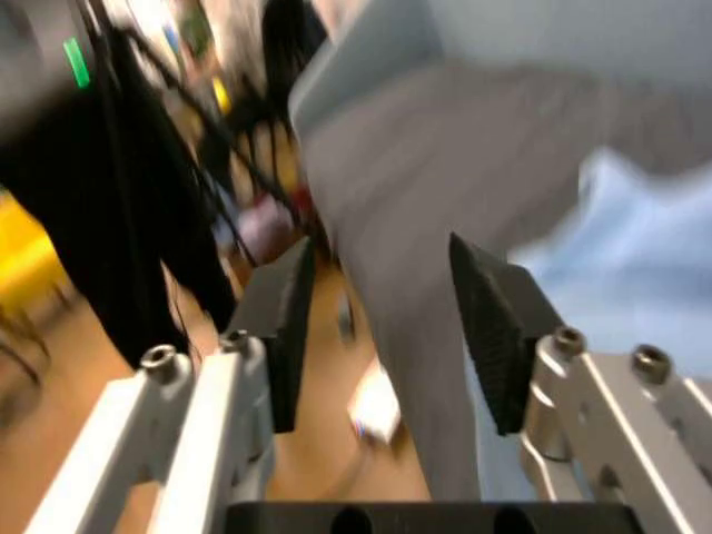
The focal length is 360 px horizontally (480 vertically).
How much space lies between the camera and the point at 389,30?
129.5 cm

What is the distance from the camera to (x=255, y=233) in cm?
150.4

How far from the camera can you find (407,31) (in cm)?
129.5

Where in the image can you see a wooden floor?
(333, 444)

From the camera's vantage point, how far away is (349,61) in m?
1.34
